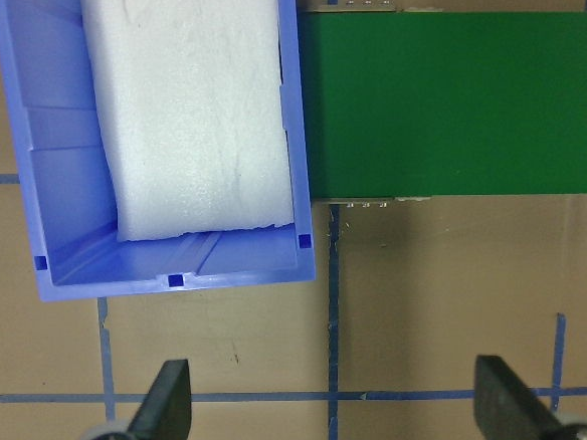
The left/right displacement of the blue plastic bin @ (82, 262) relative to the tool tip is 7.1 inches to the left.
The remaining forward travel before the fingers are even with the blue plastic bin @ (82, 262) is 8.2 inches.
